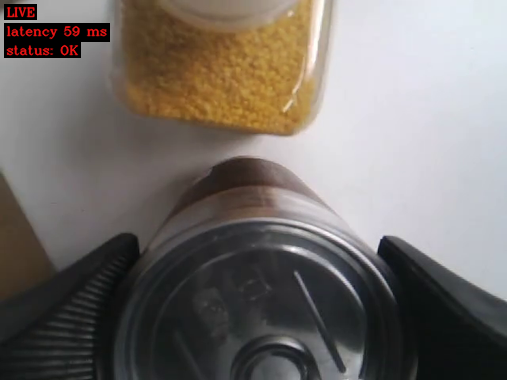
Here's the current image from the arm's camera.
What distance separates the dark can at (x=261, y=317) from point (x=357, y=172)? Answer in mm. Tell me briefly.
About 156 mm.

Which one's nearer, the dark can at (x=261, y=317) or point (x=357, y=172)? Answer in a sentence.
That's the dark can at (x=261, y=317).

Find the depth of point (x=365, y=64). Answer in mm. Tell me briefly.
222 mm from the camera.

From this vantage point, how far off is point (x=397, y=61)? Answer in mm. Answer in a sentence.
It's 223 mm away.

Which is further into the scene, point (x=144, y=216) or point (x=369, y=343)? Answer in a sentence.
The more distant is point (x=144, y=216).

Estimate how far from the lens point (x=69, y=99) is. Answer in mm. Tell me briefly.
Roughly 218 mm from the viewpoint.

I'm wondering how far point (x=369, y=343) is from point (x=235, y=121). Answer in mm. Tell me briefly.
About 65 mm apart.

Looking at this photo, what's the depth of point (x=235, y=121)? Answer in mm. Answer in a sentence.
I'd say 107 mm.

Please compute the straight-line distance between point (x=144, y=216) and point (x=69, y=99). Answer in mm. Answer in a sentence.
My estimate is 77 mm.

